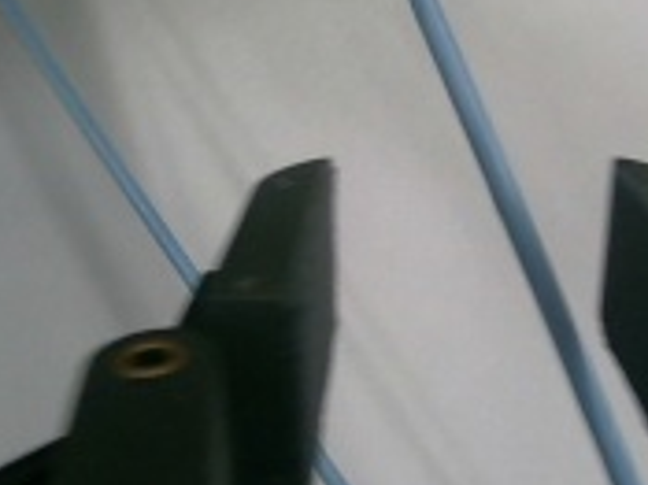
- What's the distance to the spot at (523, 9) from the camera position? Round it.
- 32 centimeters
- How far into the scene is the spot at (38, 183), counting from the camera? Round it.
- 29 centimeters
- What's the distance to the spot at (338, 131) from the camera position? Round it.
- 30 centimeters
